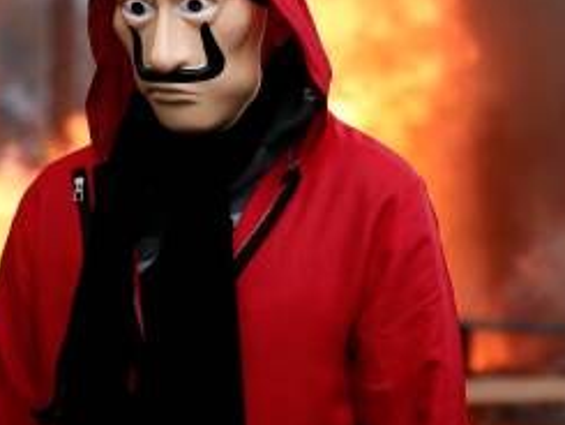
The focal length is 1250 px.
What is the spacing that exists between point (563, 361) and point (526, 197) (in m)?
1.72

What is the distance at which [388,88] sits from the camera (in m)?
10.1

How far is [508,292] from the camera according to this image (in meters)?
10.2

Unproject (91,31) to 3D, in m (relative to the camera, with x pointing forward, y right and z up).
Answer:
(2.20, -0.34, 0.32)

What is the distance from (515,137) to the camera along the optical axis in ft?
35.4

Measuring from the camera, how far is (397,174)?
2.05 metres

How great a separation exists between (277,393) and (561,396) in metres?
4.94

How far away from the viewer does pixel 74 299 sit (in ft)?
6.64

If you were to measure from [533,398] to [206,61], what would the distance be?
4.96 m

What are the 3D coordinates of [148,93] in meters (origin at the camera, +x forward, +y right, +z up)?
(2.05, -0.22, 0.20)

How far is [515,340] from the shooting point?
32.0 ft

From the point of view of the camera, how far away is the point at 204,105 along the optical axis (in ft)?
6.67

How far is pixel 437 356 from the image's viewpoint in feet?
6.46

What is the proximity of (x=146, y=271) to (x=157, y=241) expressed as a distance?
2.0 inches

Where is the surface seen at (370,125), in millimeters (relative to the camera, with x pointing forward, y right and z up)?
(10087, 696, 696)

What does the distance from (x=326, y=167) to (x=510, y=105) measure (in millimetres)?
9014

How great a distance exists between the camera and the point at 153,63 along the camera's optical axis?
200 cm

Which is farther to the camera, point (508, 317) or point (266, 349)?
point (508, 317)

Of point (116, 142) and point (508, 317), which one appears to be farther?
point (508, 317)

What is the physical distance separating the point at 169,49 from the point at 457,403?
716mm
